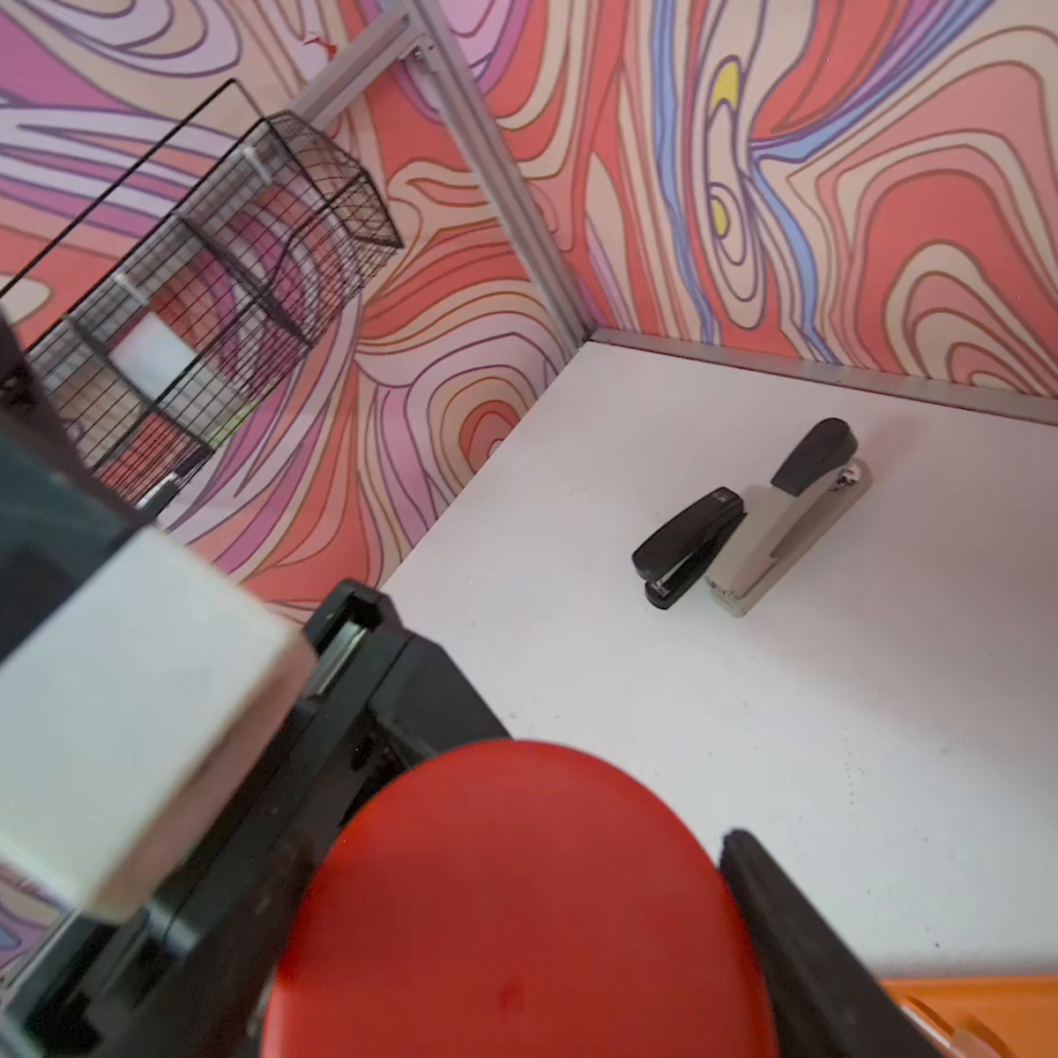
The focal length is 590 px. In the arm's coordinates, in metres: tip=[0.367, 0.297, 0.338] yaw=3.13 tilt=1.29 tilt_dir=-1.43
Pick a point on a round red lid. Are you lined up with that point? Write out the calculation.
Round red lid: pixel (514, 917)
Spot straight below the gripper: (529, 866)
Offset right in the picture ≈ 0.006 m, after correcting for the viewing angle (in raw pixels, the point is left of the landing spot)
Offset up in the picture ≈ -0.011 m
Picture right, in the arm's axes = (cos(yaw), sin(yaw)) = (cos(3.13), sin(3.13)) = (-1.000, 0.012)
Picture up, in the arm's axes = (-sin(yaw), cos(yaw)) = (-0.012, -1.000)
Move = offset right × picture right + offset up × picture up = 0.006 × (-1.000, 0.012) + (-0.011) × (-0.012, -1.000) = (-0.006, 0.011) m
Target = tip + move = (0.367, 0.297) + (-0.006, 0.011) = (0.361, 0.308) m
Distance to move = √((-0.006)² + 0.011²) = 0.013 m
Lined up (within 0.02 m)? 0.013 < 0.02, so yes
